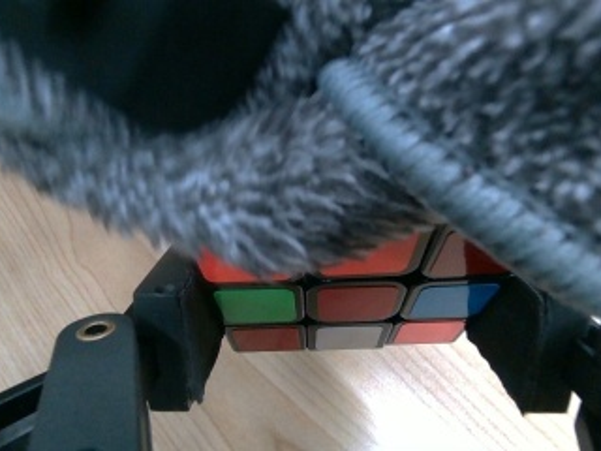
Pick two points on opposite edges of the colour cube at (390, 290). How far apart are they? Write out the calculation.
Actual size ≈ 5.9 cm
Opposite edges: (220, 311), (507, 277)
Size in pixels = sqrt((507 - 220)^2 + (311 - 277)^2) = 289 px
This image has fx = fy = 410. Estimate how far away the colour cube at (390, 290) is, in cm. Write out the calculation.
Distance = focal length * actual size / size in pixels = 410 * 5.9 / 289 = 8.4 cm
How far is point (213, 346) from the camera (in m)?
0.086
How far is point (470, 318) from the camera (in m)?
0.091
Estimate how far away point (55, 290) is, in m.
0.148
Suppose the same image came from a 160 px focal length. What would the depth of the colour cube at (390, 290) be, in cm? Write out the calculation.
Distance = focal length * actual size / size in pixels = 160 * 5.9 / 289 = 3.3 cm
